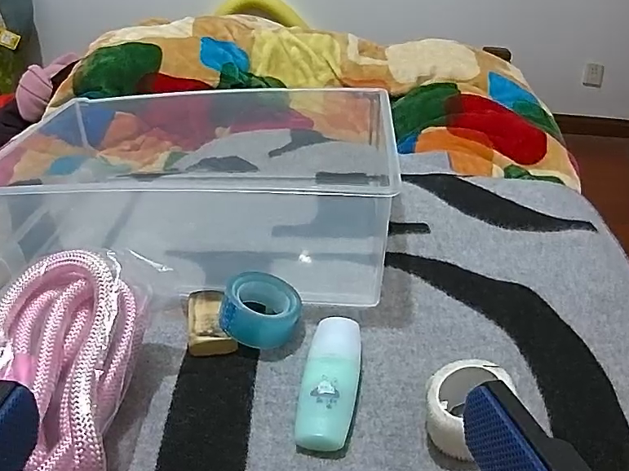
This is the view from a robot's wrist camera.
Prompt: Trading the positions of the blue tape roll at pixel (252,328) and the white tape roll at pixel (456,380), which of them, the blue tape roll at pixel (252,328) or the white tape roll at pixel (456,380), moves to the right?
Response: The blue tape roll.

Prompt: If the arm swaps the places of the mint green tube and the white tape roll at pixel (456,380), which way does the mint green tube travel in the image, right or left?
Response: Right.

